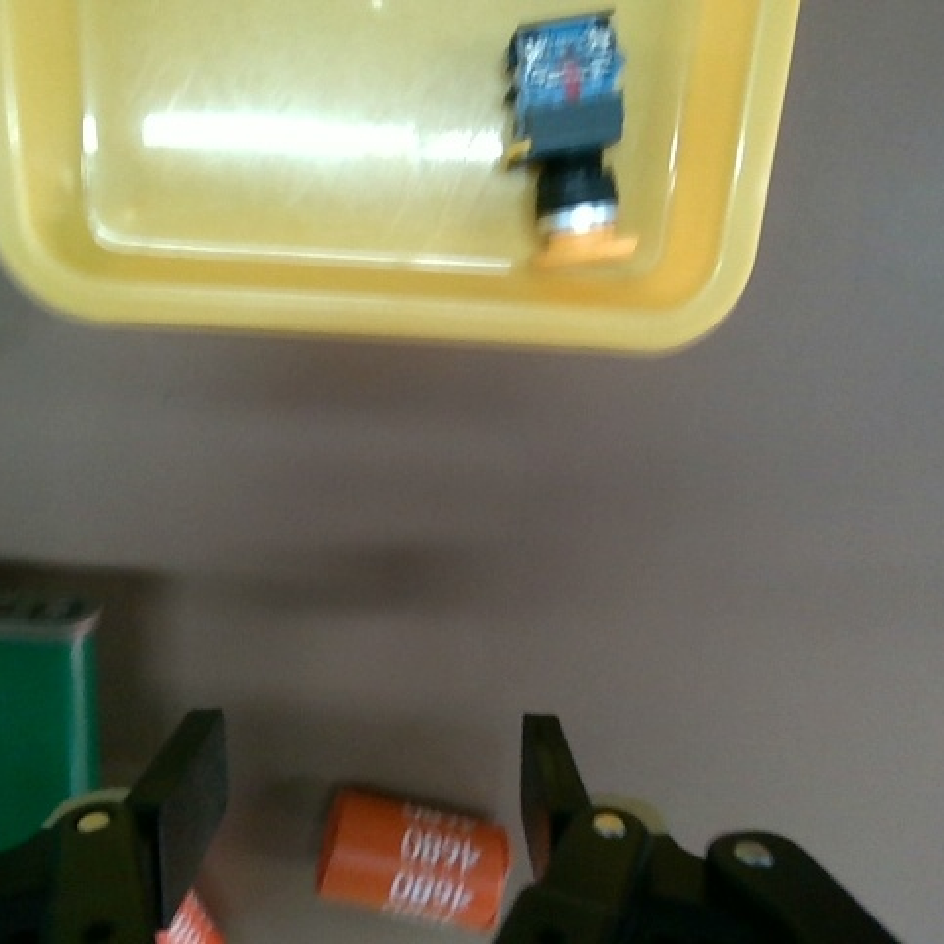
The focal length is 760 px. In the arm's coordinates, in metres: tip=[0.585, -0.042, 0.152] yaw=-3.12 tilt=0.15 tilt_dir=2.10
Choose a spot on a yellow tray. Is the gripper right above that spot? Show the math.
Yellow tray: pixel (254, 166)
Going straight down, the gripper lands at: (369, 526)
Offset right in the image ≈ -0.037 m
Offset up in the image ≈ 0.140 m
Image right, in the arm's axes = (cos(yaw), sin(yaw)) = (cos(-3.12), sin(-3.12)) = (-1.000, -0.022)
Image up, in the arm's axes = (-sin(yaw), cos(yaw)) = (0.022, -1.000)
Move = offset right * image right + offset up * image up = -0.037 * (-1.000, -0.022) + 0.140 * (0.022, -1.000) = (0.040, -0.139) m
Goal = tip + move = (0.585, -0.042) + (0.040, -0.139) = (0.625, -0.181) m
Distance to move = sqrt(0.040^2 + (-0.139)^2) = 0.145 m
Lined up (within 0.02 m)? 0.145 >= 0.02, so no
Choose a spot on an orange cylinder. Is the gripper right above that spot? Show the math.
Orange cylinder: pixel (398, 856)
Going straight down, the gripper lands at: (369, 526)
Offset right in the image ≈ 0.008 m
Offset up in the image ≈ -0.139 m
Image right, in the arm's axes = (cos(yaw), sin(yaw)) = (cos(-3.12), sin(-3.12)) = (-1.000, -0.022)
Image up, in the arm's axes = (-sin(yaw), cos(yaw)) = (0.022, -1.000)
Move = offset right * image right + offset up * image up = 0.008 * (-1.000, -0.022) + (-0.139) * (0.022, -1.000) = (-0.011, 0.139) m
Goal = tip + move = (0.585, -0.042) + (-0.011, 0.139) = (0.574, 0.097) m
Distance to move = sqrt((-0.011)^2 + 0.139^2) = 0.139 m
Lined up (within 0.02 m)? 0.139 >= 0.02, so no
